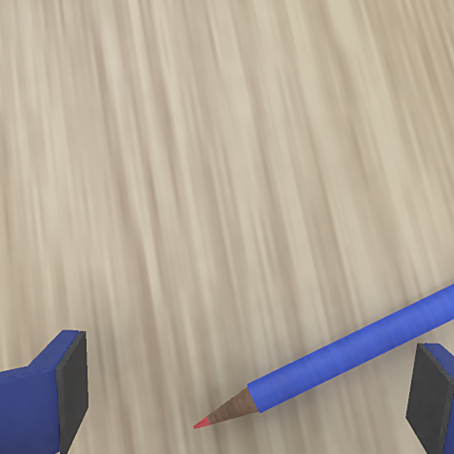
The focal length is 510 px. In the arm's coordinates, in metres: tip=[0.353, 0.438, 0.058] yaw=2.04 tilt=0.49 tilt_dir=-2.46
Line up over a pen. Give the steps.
Pen: at (376, 339)
Going straight down, the gripper lands at: (255, 372)
Error right in the picture ≈ 0.040 m
Error up in the picture ≈ 0.012 m
Picture right, in the arm's axes = (cos(yaw), sin(yaw)) = (cos(2.04), sin(2.04)) = (-0.452, 0.892)
Picture up, in the arm's axes = (-sin(yaw), cos(yaw)) = (-0.892, -0.452)
Move = error right × picture right + error up × picture up = 0.040 × (-0.452, 0.892) + 0.012 × (-0.892, -0.452) = (-0.029, 0.030) m
Goal = tip + move = (0.353, 0.438) + (-0.029, 0.030) = (0.324, 0.468) m
Distance to move = √((-0.029)² + 0.030²) = 0.042 m
Lined up before moving (within 0.02 m)? 0.042 ≥ 0.02, so no
